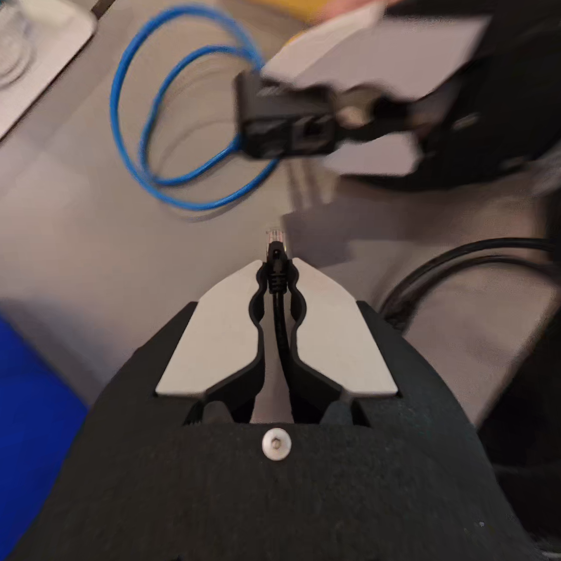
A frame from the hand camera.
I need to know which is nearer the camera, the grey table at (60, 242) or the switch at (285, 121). The switch.
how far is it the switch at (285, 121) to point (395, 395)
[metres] 0.117 metres.
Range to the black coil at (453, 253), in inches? 7.5 inches.
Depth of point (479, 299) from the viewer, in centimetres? 18.4 centimetres.
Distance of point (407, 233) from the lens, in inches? 7.9 inches.
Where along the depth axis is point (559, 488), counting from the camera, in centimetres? 18.4 centimetres.
